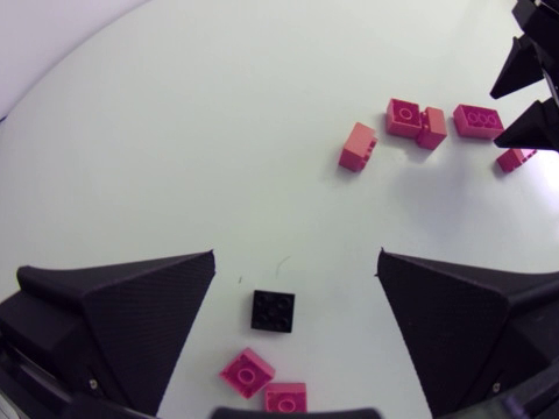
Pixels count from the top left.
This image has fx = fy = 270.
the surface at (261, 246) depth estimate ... 22.4 cm
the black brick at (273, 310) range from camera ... 19.0 cm
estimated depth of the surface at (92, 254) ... 23.1 cm
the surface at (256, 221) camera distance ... 22.9 cm
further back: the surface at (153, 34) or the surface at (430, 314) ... the surface at (153, 34)
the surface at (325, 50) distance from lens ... 28.2 cm
